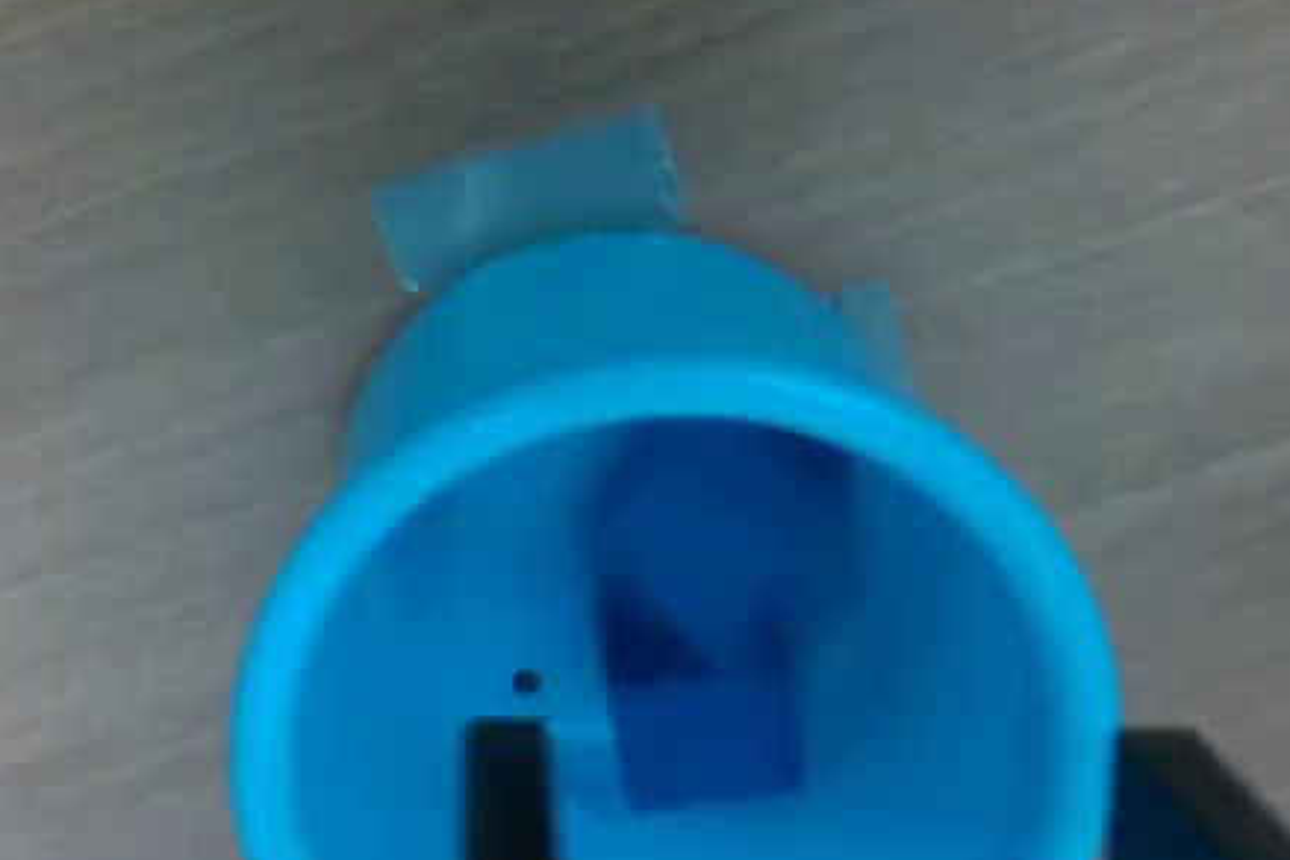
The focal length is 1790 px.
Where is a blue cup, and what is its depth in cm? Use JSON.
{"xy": [428, 608], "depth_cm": 27.0}
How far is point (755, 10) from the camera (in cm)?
25.3
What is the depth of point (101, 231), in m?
0.263
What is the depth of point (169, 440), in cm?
27.2
